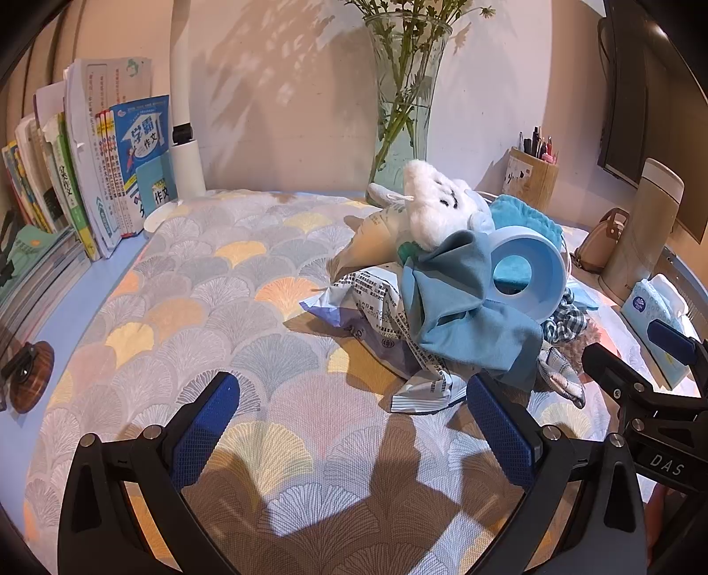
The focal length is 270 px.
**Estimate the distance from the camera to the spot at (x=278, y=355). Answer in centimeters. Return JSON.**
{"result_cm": 16.9}

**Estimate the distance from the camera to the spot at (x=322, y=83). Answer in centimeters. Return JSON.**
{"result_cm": 32.0}

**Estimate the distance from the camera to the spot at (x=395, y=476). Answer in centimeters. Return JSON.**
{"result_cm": 11.4}

